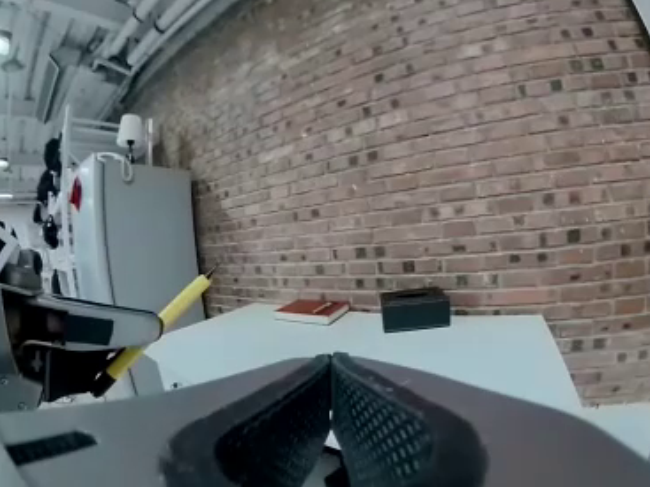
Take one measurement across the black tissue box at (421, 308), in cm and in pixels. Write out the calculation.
Actual size ~ 19.7 cm
Edges: (381, 313), (448, 305)
Size in the image = sqrt((448 - 381)**2 + (313 - 305)**2) = 67 px
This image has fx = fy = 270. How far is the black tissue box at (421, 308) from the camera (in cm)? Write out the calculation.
Depth = focal length * actual size / size in the image = 270 * 19.7 / 67 = 79.4 cm
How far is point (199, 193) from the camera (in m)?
1.430
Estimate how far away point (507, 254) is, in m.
0.742
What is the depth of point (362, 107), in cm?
95.6
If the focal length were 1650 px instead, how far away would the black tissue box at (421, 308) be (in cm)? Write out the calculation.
Depth = focal length * actual size / size in the image = 1650 * 19.7 / 67 = 485.1 cm
